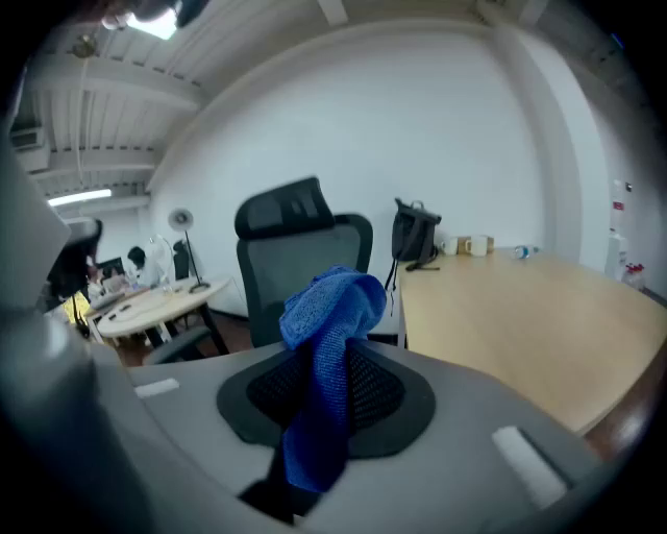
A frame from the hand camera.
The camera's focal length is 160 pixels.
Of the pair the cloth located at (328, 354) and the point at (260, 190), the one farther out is the point at (260, 190).
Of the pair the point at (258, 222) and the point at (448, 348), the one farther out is the point at (258, 222).
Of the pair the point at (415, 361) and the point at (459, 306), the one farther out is the point at (459, 306).
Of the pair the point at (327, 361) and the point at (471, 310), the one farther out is the point at (471, 310).
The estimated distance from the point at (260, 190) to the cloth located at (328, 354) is one hundred thirty-two centimetres.
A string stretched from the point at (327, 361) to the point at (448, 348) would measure seventeen centimetres.
